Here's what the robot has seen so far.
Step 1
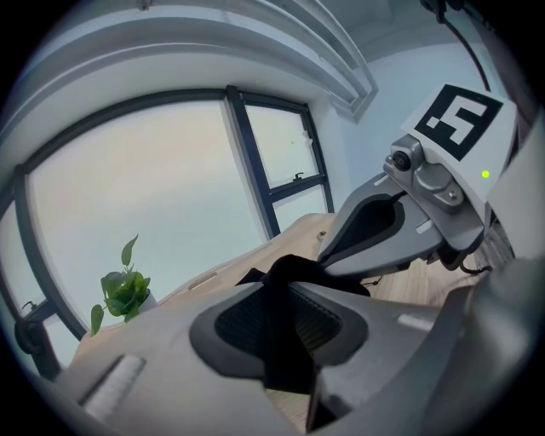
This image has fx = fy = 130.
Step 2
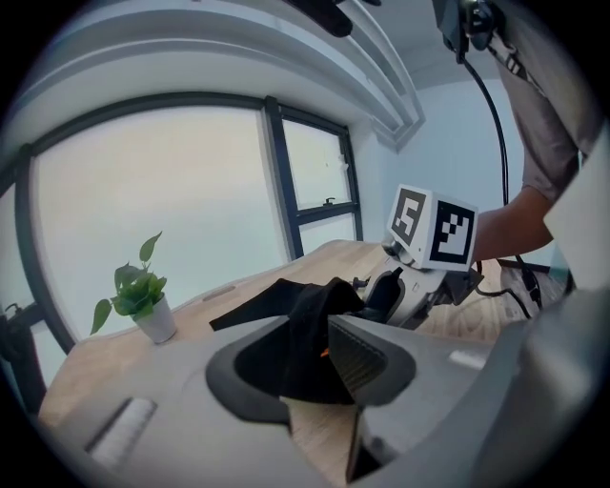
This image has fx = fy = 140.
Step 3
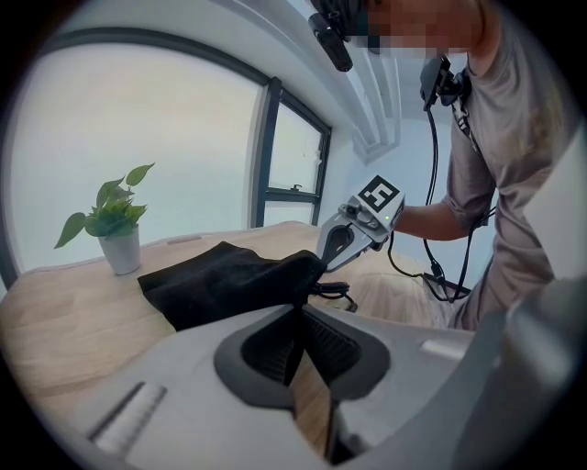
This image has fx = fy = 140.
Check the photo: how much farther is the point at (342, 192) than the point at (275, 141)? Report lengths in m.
It's 0.522 metres deeper.

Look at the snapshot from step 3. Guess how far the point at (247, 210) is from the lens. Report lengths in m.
Estimated at 0.995 metres.

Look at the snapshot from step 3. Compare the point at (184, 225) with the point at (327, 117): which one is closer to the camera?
Going with the point at (184, 225).

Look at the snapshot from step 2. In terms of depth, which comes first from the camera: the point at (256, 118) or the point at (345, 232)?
The point at (256, 118) sits closer.

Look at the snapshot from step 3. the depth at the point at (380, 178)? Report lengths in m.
Roughly 0.203 metres from the viewpoint.

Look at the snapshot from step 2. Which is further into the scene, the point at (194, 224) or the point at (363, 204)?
The point at (363, 204) is farther.

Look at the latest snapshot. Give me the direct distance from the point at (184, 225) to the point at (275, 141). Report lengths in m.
That's roughly 0.871 metres.

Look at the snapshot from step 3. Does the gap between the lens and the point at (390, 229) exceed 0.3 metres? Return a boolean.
False

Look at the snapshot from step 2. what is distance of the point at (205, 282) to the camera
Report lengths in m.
I'd say 0.696 metres.

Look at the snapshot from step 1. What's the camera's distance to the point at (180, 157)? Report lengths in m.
Approximately 0.614 metres.

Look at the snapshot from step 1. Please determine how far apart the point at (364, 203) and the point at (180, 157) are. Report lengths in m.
0.889 metres or so.

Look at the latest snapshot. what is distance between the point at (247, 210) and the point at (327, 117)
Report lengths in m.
Approximately 1.249 metres.

